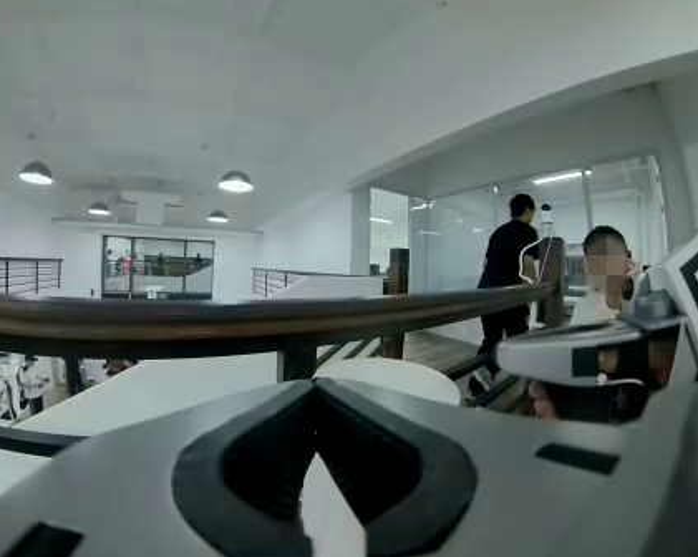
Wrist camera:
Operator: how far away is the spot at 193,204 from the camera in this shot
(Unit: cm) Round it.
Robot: approx. 477cm
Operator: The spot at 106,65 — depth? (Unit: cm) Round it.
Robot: approx. 147cm
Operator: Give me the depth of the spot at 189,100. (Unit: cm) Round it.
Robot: approx. 249cm
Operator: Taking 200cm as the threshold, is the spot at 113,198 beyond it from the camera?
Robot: yes
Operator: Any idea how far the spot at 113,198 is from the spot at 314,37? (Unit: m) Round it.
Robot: approx. 5.41m
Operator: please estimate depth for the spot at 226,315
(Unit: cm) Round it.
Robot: approx. 31cm
